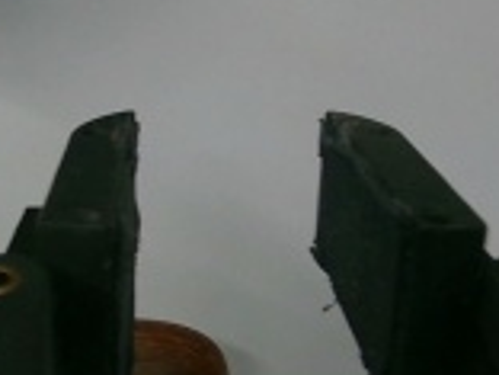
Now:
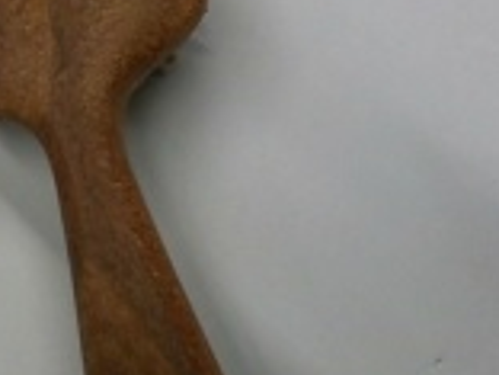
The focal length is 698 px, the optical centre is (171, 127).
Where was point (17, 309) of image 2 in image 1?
out of view
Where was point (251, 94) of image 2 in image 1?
out of view
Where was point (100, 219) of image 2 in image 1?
out of view
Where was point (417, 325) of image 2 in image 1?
out of view
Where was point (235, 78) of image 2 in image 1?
out of view
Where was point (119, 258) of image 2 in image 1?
out of view
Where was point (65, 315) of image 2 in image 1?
out of view
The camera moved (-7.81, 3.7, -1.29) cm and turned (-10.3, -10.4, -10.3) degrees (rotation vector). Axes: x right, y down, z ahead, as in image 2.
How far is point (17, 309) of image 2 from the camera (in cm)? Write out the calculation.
In image 1: out of view, so can't triangulate
Depth by eye ≈ 16.8 cm
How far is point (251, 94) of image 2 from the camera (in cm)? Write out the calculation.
In image 1: out of view, so can't triangulate
Depth by eye ≈ 18.8 cm
